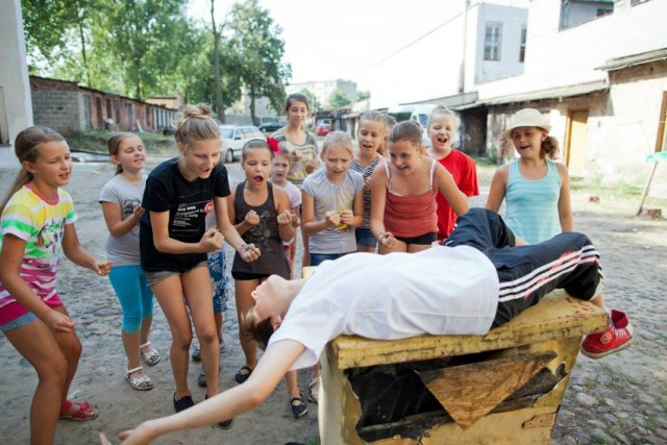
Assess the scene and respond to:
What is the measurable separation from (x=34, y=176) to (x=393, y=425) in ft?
7.15

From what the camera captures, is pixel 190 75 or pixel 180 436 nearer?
pixel 180 436

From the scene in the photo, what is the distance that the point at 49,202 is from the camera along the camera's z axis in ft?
7.69

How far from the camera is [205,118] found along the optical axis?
2.61 metres

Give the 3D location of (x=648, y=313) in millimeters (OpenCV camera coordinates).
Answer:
(3015, 867, 4238)

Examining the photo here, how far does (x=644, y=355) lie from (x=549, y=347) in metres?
2.07

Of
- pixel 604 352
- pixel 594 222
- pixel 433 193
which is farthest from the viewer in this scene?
pixel 594 222

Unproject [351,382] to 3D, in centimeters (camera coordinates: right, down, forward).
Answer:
(8, 66, 182)

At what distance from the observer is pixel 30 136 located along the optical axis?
7.53 ft

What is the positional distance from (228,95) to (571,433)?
139 feet

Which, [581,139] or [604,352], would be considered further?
[581,139]

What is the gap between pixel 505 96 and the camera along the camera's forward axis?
18438 millimetres

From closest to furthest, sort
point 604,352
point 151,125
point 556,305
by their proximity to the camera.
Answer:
point 556,305, point 604,352, point 151,125

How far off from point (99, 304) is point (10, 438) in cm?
205

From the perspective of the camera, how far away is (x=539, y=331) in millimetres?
1932

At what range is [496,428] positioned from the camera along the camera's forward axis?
6.72 ft

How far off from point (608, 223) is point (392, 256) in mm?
7909

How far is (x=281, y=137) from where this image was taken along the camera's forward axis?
4.16m

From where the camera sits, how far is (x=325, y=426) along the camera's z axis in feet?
7.38

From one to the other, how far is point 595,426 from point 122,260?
314 cm

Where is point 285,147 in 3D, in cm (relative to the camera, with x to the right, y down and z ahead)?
(-43, -67, 393)

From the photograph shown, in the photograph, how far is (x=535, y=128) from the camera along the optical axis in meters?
2.98
